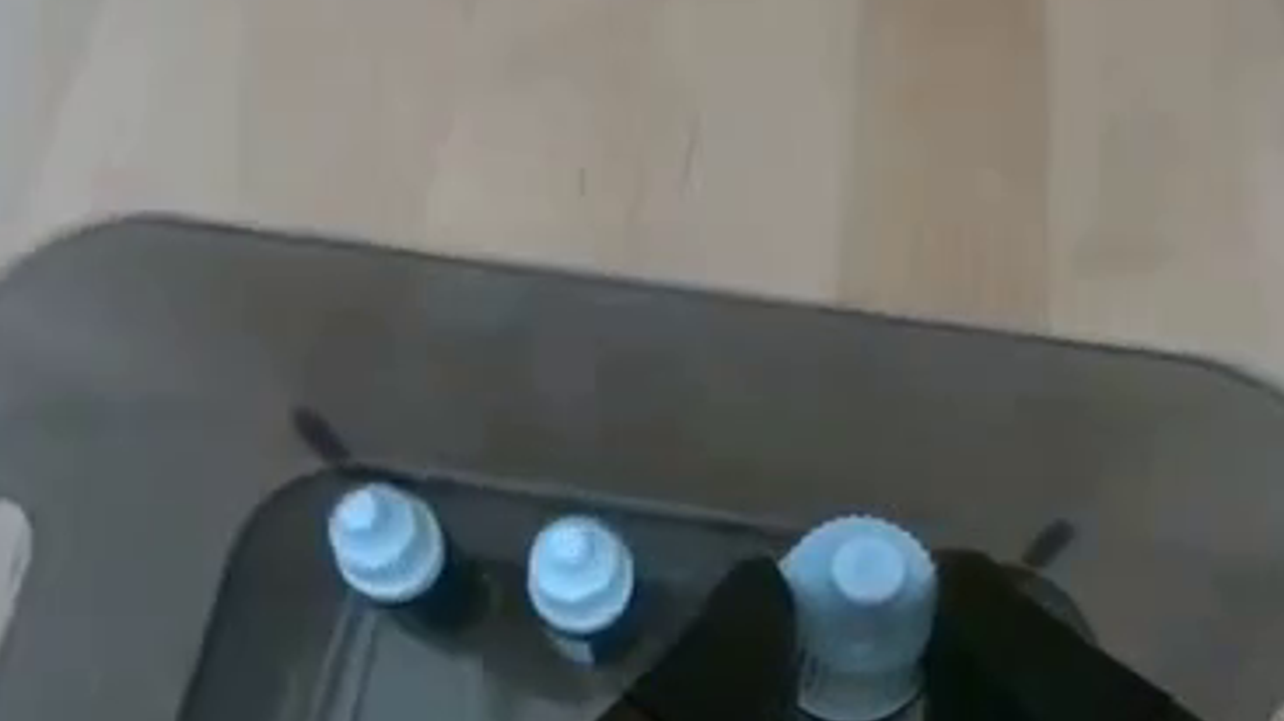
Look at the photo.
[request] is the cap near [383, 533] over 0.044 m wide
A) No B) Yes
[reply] A
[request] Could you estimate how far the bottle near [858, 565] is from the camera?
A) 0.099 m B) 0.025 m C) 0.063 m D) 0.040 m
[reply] A
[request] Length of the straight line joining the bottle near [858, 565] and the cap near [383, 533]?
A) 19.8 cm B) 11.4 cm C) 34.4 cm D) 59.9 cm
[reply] B
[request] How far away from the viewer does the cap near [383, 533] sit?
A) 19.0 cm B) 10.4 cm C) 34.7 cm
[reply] A
